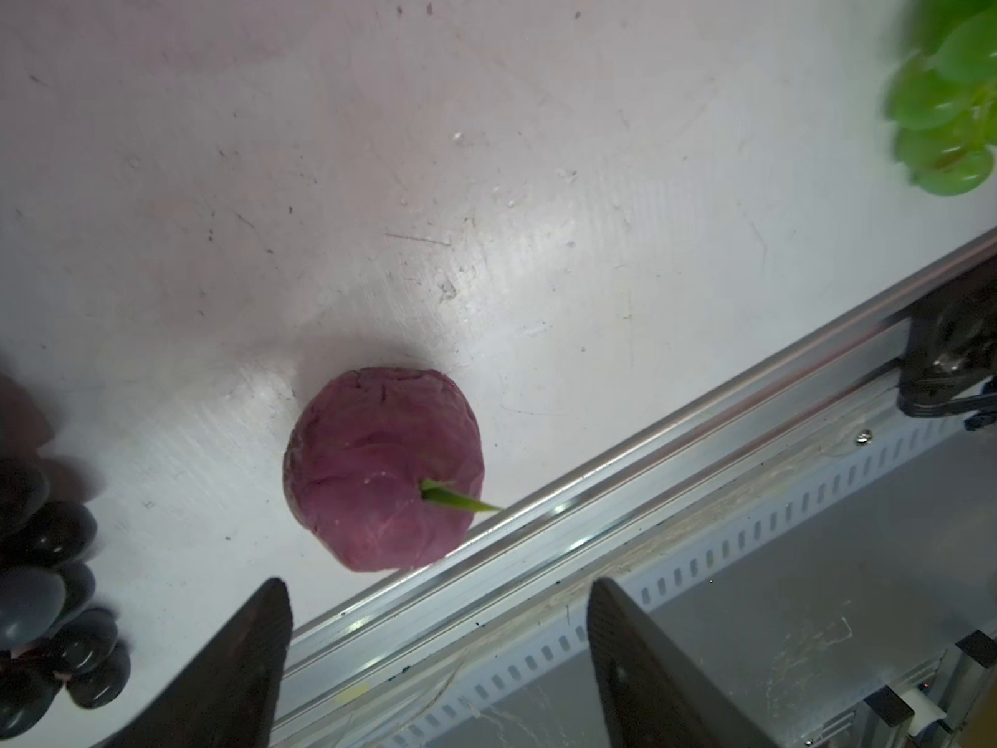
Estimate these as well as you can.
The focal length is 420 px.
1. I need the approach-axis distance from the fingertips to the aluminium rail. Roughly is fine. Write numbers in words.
four inches
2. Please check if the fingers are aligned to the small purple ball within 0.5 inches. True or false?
false
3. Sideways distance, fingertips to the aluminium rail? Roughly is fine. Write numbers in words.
three inches right
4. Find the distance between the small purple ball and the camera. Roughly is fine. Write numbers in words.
four inches
